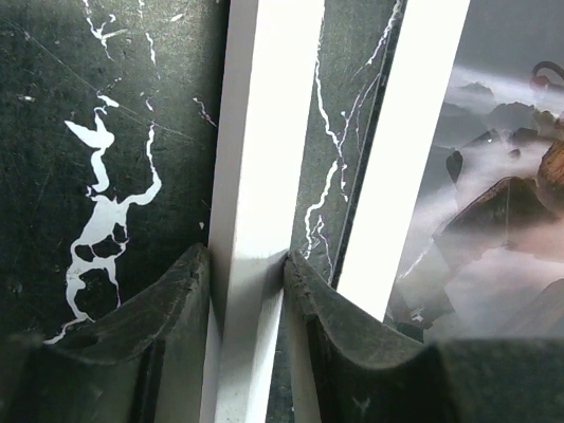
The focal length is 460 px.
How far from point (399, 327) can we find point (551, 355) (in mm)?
169

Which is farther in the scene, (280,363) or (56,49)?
(280,363)

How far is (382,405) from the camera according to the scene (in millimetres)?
46

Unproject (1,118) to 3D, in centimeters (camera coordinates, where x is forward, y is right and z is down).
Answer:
(11.7, -7.5, -2.5)

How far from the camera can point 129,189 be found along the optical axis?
5.36 inches

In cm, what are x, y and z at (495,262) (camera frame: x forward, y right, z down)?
(20.9, 9.4, 2.3)

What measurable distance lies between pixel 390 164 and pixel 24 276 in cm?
12.8

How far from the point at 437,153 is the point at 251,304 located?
0.091 meters

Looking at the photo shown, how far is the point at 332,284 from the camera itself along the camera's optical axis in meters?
0.178

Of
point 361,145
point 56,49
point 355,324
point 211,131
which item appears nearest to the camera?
point 355,324

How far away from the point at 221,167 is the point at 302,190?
0.034m

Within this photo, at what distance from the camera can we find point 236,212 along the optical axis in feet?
0.436

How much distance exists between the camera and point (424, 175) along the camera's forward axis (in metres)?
0.178

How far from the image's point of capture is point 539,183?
20.4 cm

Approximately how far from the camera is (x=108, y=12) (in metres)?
0.119

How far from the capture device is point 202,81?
13.5cm

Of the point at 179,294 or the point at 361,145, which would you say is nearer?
the point at 179,294

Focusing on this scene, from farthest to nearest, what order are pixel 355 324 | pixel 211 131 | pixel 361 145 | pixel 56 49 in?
pixel 361 145, pixel 211 131, pixel 56 49, pixel 355 324

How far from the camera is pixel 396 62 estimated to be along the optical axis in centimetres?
15.9

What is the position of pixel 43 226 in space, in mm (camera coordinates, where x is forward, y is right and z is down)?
(129, -70, 4)

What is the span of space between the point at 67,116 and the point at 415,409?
11.8cm

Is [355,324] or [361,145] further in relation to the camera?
[361,145]
